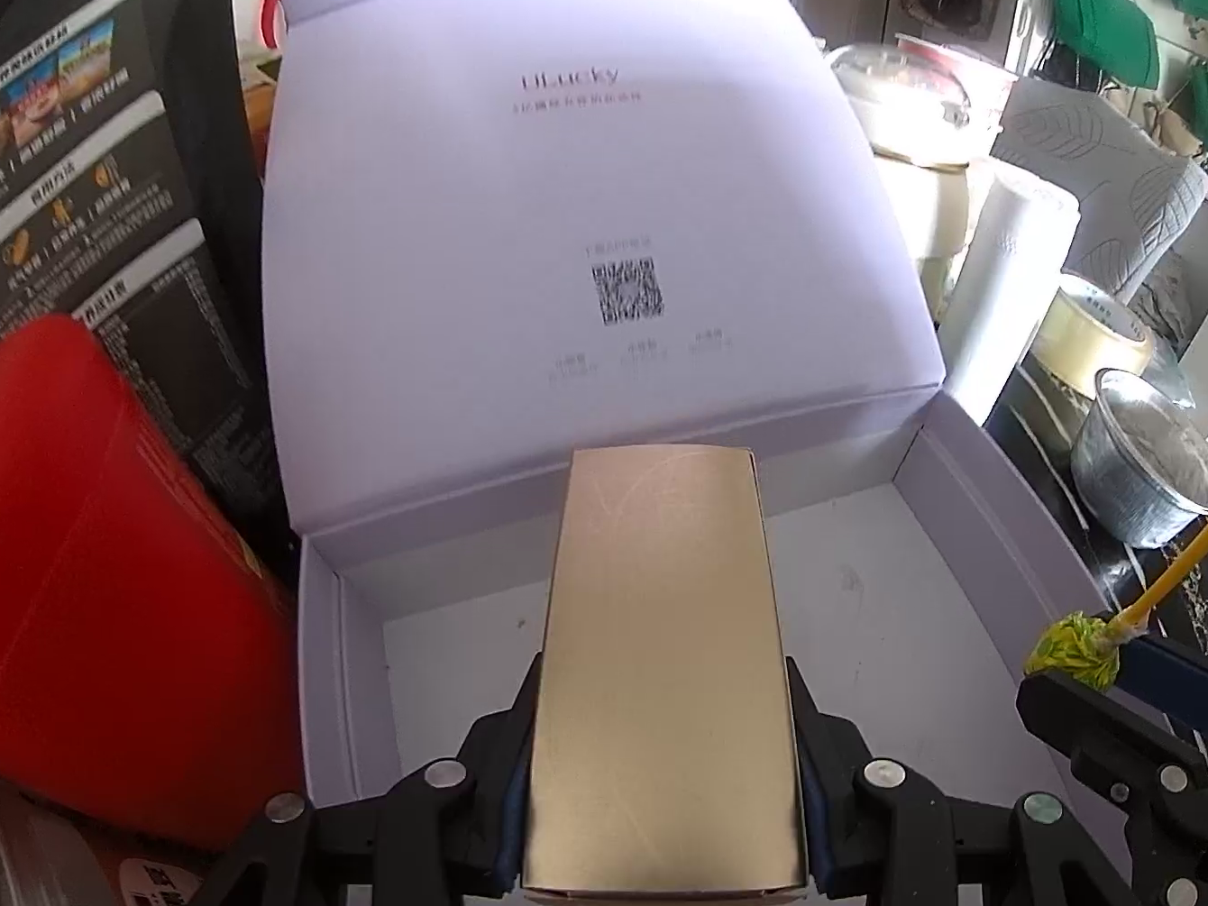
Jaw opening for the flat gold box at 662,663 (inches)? 1.7 in
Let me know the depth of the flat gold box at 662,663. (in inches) 3.7 in
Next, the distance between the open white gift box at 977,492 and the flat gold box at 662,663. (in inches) 5.7 in
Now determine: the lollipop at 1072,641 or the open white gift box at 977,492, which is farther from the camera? the open white gift box
